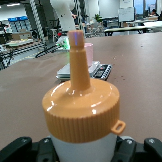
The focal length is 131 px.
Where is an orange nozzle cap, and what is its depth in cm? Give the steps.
Position in the image: (81, 115)
Endpoints: (69, 52), (90, 141)
Size in pixels = sqrt((90 - 69)^2 + (141 - 52)^2) = 91 px
Actual size: about 5.4 cm
Depth = focal length * actual size / size in pixels = 131 * 5.4 / 91 = 7.8 cm
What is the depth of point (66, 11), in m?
1.00
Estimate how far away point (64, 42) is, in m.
1.05
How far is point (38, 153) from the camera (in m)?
0.09
